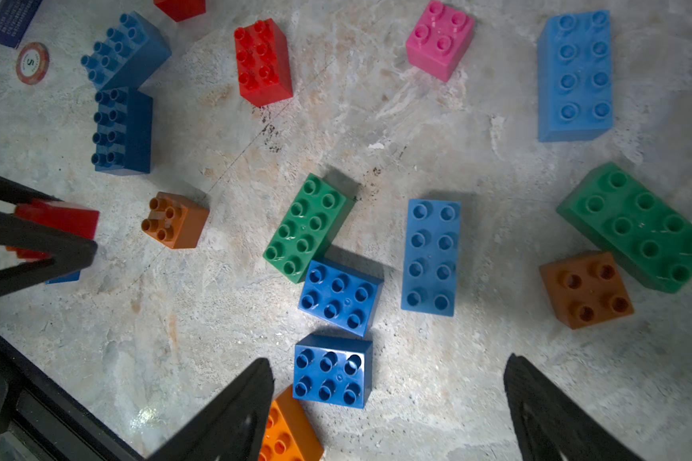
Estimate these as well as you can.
Measured sideways from the fingers, the position of the large green brick seen at (638, 227) is 137 millimetres right.
The gripper-frame vertical offset from the gripper line to the large green brick seen at (638, 227) comes out to 21 millimetres up.
The side of the gripper that the dark blue six-stud brick seen at (333, 370) is on is the left.
The distance from the fingertips to the brown square brick seen at (587, 289) is 124 millimetres.
To face the orange brick seen at (289, 434) head-on, the arm should shift in its camera frame down.
